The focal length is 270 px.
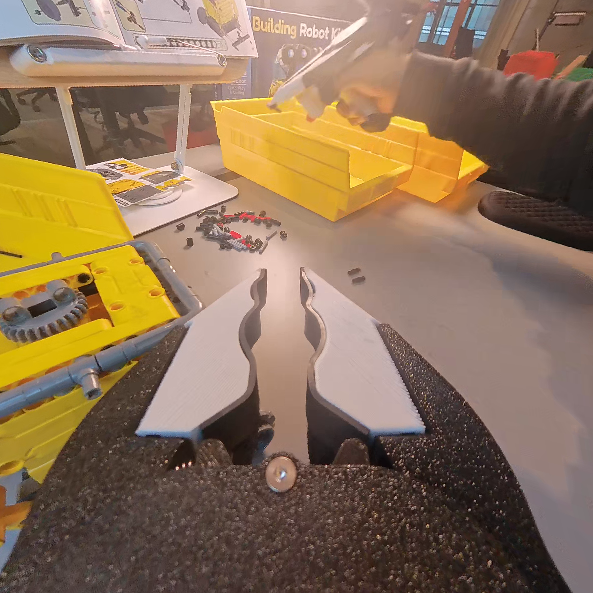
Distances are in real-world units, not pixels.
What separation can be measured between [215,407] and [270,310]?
0.205 metres

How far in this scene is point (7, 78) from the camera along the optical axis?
0.728ft

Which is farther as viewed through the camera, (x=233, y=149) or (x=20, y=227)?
(x=233, y=149)

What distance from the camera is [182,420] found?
64 mm

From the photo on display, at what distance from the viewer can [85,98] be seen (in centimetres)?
184.9

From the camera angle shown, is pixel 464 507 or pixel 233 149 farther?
pixel 233 149

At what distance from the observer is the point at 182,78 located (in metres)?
0.323

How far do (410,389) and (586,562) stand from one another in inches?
7.86

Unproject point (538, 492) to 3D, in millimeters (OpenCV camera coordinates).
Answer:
(156, 127, 181)

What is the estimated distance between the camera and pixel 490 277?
35.7 cm

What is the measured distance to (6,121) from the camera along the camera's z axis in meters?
1.466

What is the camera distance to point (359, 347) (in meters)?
0.087

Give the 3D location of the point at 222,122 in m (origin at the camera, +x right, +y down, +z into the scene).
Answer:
(-0.125, -0.289, 0.460)

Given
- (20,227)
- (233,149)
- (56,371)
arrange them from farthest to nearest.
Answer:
1. (233,149)
2. (20,227)
3. (56,371)

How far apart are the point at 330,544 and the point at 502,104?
466mm

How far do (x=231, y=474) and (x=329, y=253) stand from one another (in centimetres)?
32.1

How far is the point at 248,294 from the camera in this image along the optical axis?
112mm

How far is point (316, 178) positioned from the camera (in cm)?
39.1

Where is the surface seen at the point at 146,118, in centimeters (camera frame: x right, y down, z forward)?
(-121.9, -142.4, 220.1)

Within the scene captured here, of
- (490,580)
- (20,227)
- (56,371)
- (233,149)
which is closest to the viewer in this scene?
(490,580)

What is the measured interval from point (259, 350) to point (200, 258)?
0.146 metres

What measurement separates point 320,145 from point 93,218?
27.1 centimetres
